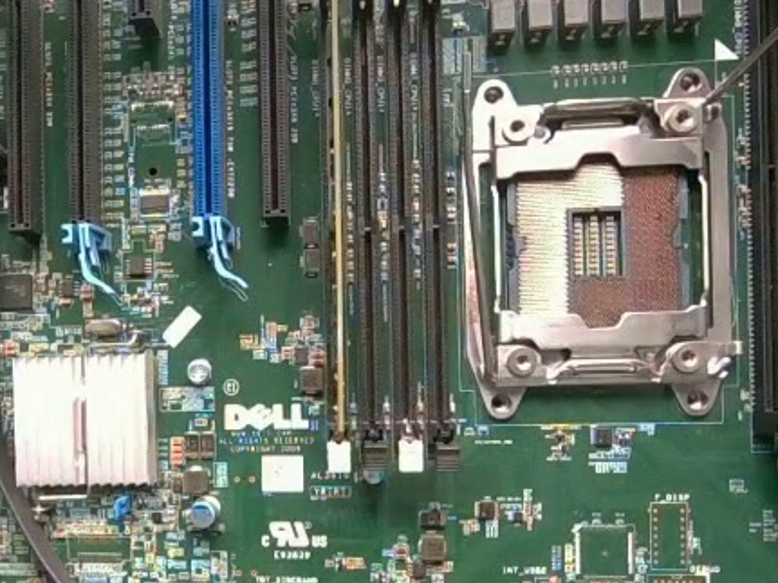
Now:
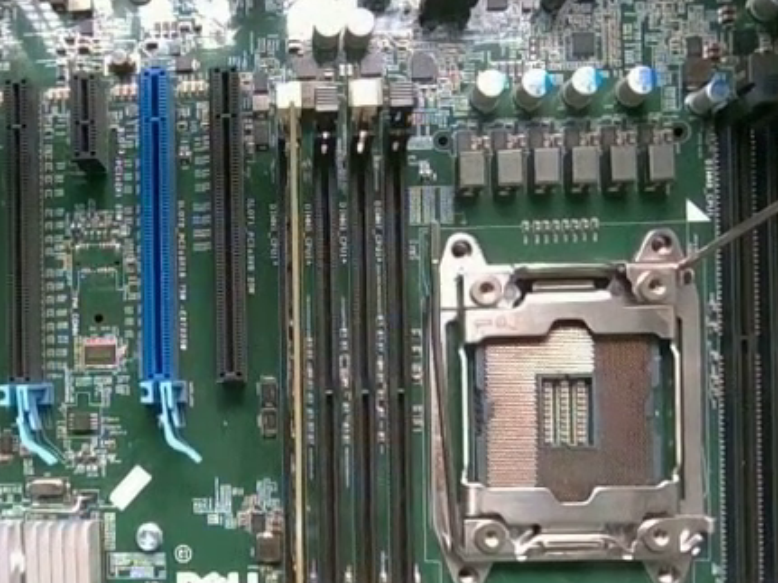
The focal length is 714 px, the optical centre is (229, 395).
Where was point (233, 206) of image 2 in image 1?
[278, 61]
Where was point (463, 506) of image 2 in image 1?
[495, 334]
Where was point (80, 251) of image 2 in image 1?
[136, 110]
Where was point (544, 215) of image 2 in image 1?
[574, 60]
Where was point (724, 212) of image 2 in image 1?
[753, 47]
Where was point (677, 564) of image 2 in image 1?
[706, 388]
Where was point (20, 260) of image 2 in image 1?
[81, 119]
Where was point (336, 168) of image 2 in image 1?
[374, 23]
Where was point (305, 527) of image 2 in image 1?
[346, 359]
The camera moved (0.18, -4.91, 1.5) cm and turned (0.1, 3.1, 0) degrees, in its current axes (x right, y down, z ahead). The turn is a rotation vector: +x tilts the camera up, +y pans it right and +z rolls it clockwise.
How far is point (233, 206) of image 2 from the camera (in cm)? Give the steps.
Match in image 1: (278, 61)
Lens distortion: small
With the camera's turn undone = (278, 61) rotated by (-0.1, -3.1, 0) degrees = (239, 63)
Disparity in y = 63 - 206 = -143 px
Pixels from centre = 63 - 395 = -332 px
Depth = (focal length × move down - pixels from centre × move ahead) / disparity = (714 × (-4.91) - (-332) × 1.5) / (-143) = (-3505.74 - (-498)) / (-143) = -3007.74 / (-143) = 21.0 cm
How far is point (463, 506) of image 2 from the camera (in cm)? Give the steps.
Match in image 1: (495, 334)
Lens distortion: small
With the camera's turn undone = (495, 334) rotated by (-0.1, -3.1, 0) degrees = (452, 336)
Disparity in y = 336 - 506 = -170 px
Pixels from centre = 336 - 395 = -59 px
Depth = (focal length × move down - pixels from centre × move ahead) / disparity = (714 × (-4.91) - (-59) × 1.5) / (-170) = (-3505.74 - (-88.5)) / (-170) = -3417.24 / (-170) = 20.1 cm
